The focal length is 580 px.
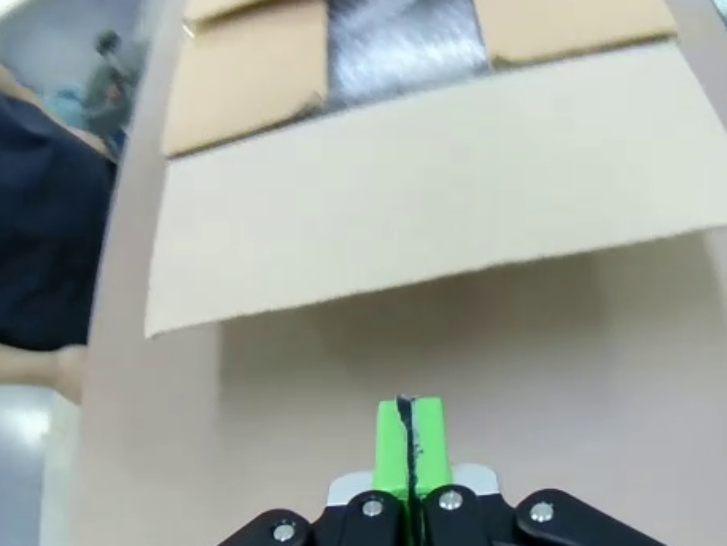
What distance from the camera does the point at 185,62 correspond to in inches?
16.66

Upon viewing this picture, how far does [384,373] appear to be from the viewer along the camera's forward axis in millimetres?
376

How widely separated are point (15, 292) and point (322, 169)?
47.9 centimetres

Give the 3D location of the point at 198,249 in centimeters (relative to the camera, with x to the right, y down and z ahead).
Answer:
(-9.8, -1.4, 33.1)

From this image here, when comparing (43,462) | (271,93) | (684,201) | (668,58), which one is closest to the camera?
(684,201)

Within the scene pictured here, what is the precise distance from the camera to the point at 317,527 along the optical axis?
113 mm

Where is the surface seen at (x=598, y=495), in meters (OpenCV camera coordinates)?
(0.137, 0.130, 0.300)

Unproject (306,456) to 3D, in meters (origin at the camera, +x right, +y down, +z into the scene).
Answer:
(-0.038, 0.121, 0.368)

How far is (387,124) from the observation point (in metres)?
0.327

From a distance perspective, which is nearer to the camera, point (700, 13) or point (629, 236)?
point (629, 236)

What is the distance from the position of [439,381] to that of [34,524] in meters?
1.671

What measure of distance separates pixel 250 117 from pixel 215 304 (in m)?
0.135

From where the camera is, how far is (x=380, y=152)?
31.9 centimetres

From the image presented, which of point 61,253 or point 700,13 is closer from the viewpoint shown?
point 700,13

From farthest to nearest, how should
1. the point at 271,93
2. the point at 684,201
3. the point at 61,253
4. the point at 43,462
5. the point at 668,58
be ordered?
1. the point at 43,462
2. the point at 61,253
3. the point at 271,93
4. the point at 668,58
5. the point at 684,201

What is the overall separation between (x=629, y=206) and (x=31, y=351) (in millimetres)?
680

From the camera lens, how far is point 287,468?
1.207 ft

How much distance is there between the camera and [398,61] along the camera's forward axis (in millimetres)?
366

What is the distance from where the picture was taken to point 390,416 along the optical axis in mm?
146

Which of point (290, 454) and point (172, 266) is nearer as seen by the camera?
point (172, 266)

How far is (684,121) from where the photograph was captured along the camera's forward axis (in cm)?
26.6

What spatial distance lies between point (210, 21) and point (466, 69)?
22.7cm

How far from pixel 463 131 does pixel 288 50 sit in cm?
15.5
